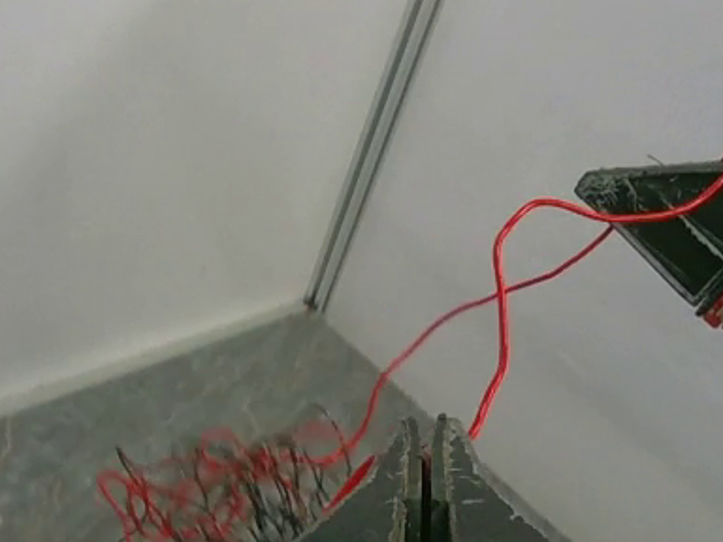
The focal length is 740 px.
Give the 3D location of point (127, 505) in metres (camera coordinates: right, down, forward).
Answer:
(-0.221, 0.223, 0.704)

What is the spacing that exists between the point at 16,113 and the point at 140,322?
30.4 cm

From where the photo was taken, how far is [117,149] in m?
0.71

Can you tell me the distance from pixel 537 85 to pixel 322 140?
0.26 meters

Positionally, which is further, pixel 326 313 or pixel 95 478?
pixel 326 313

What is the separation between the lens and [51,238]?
0.71 m

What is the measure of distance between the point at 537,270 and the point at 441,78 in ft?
0.83

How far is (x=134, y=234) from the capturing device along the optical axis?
0.78 metres

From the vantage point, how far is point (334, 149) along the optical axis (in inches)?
36.74

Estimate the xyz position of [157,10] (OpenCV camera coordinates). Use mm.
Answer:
(-167, -214, 654)

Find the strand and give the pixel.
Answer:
(503, 320)

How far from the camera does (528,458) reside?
0.91 metres

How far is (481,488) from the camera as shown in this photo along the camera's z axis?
0.10m

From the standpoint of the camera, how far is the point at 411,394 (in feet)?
3.17

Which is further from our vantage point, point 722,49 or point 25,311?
point 25,311

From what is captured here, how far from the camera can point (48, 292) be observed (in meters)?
0.74

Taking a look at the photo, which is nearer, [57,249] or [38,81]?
[38,81]

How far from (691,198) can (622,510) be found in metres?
0.63
